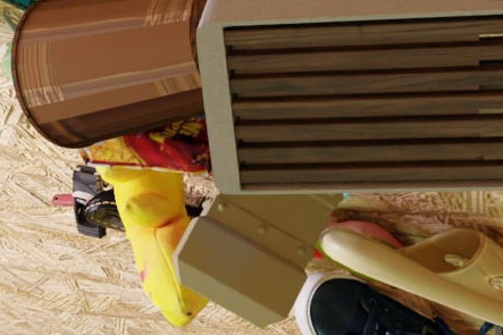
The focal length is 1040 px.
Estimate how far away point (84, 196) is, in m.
1.227
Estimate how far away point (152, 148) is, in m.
0.928
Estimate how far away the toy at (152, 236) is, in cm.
108.7
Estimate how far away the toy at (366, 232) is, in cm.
110.4
